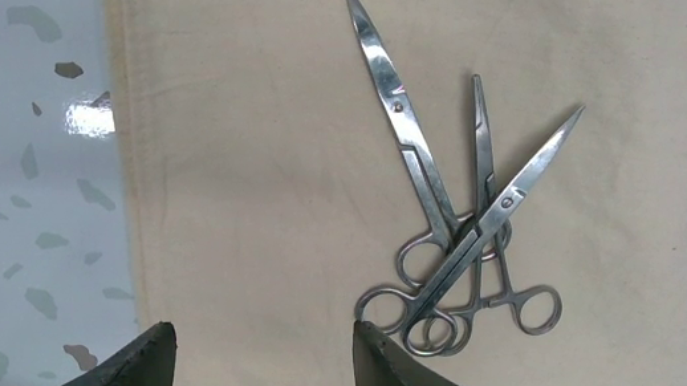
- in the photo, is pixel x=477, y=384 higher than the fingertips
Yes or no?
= no
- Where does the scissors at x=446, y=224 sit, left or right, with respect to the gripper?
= right
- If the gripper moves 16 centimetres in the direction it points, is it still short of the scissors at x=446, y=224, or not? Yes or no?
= no
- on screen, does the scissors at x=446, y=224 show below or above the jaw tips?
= above
